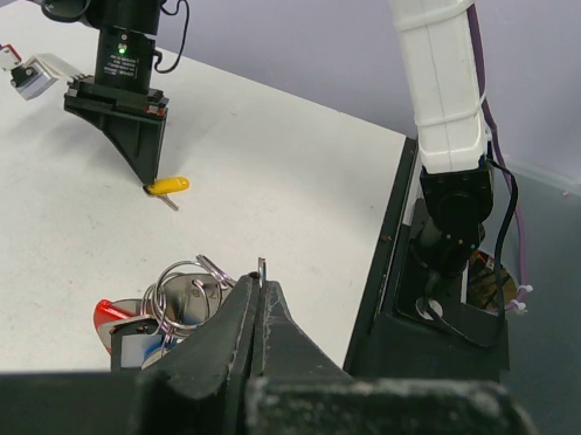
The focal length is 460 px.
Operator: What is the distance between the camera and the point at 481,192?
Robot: 43.4 centimetres
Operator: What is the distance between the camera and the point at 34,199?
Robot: 48.5 centimetres
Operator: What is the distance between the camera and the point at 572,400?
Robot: 45.1 centimetres
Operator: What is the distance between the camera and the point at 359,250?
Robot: 53.3 centimetres
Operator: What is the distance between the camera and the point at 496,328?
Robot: 49.2 centimetres
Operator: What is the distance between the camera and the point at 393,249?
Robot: 54.8 centimetres
